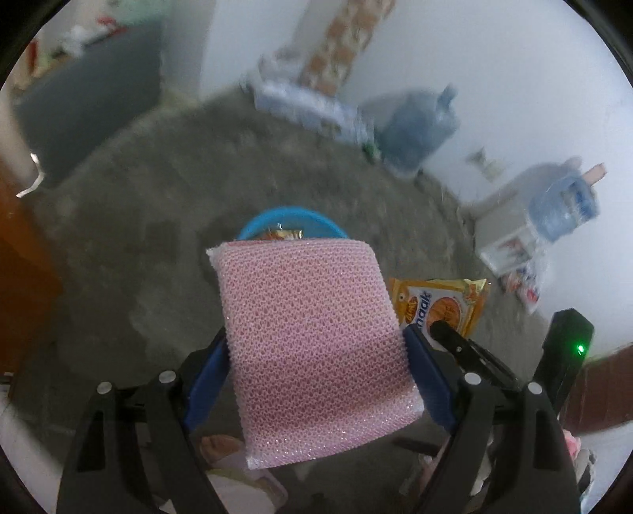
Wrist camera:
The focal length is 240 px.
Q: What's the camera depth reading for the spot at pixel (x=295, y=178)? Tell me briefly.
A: Approximately 0.793 m.
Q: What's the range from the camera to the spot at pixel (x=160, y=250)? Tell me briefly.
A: Close to 0.553 m.
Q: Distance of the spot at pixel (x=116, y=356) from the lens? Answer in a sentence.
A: It's about 0.418 m away.
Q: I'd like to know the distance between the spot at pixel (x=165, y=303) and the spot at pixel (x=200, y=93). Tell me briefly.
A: Looks like 0.836 m.
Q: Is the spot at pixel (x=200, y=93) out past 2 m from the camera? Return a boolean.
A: False
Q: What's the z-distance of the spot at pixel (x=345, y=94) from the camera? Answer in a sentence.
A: Its depth is about 1.001 m.
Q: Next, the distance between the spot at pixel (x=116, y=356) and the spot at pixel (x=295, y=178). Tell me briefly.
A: roughly 0.768 m
